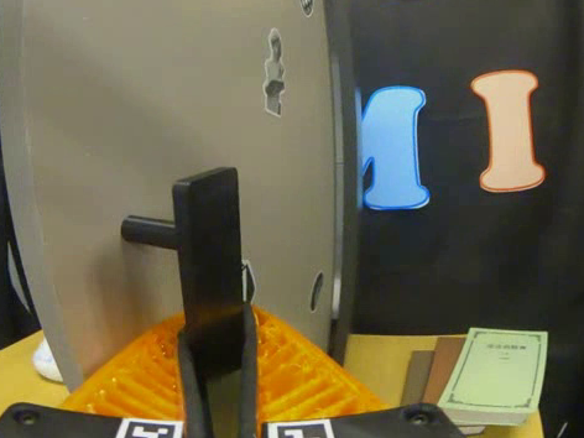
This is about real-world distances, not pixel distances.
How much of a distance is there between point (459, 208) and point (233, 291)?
33.23 inches

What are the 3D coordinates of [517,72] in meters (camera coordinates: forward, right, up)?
(0.761, 0.547, 0.347)

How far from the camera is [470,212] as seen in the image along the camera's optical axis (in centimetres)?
86.2

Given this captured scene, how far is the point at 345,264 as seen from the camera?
0.433m

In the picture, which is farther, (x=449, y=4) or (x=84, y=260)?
(x=449, y=4)

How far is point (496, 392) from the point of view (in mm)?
526

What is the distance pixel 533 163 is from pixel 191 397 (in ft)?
3.091

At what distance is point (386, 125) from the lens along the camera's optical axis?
83.5 centimetres

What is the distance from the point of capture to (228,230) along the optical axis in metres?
0.123

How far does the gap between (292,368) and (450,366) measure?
2.383ft

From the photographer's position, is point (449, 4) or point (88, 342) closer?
point (88, 342)

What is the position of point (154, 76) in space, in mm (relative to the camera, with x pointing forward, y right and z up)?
(124, -48, 56)

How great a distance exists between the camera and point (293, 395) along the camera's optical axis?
0.097 m

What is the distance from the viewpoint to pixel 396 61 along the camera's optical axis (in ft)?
2.649

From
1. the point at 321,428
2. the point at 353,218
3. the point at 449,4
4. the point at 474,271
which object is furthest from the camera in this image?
the point at 474,271

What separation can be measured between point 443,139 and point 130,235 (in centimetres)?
84.4

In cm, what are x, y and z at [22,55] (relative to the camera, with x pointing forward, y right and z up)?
(7.3, -6.7, 4.4)

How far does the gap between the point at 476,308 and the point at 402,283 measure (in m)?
0.221

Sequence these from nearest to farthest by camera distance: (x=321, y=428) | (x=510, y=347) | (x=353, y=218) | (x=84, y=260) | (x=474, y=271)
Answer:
(x=321, y=428) < (x=84, y=260) < (x=353, y=218) < (x=510, y=347) < (x=474, y=271)

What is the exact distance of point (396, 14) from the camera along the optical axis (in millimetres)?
777

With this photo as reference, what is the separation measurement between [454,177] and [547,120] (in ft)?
0.929

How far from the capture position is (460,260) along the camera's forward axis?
2.933 ft

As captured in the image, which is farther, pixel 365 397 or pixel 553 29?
pixel 553 29
